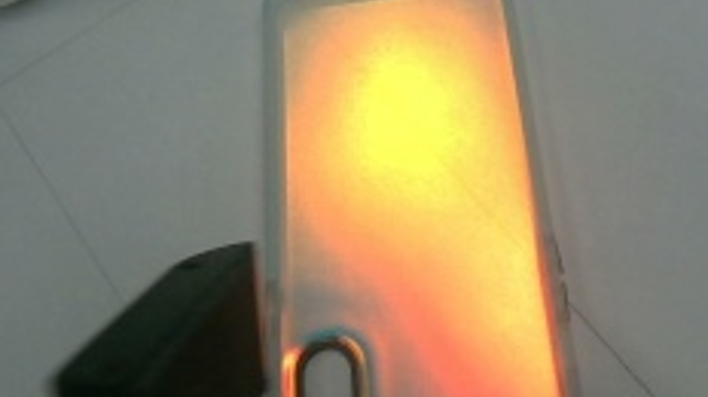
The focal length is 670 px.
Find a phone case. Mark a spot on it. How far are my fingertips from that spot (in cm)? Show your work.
Where the fingertips would meet: pixel (506, 288), depth ≈ 11.2 cm
Phone case: pixel (416, 291), depth ≈ 17.5 cm
Forward = object depth - fingertip depth = 17.5 - 11.2 = 6.3 cm
Right of the fingertips ≈ -1.9 cm
Down from the fingertips ≈ 0.4 cm
Distance = √(forward² + right² + down²) = √(6.3² + (-1.9)² + 0.4²) = 6.6 cm
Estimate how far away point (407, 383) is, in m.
0.167
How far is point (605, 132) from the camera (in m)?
0.187
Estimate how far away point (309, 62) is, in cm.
20.0
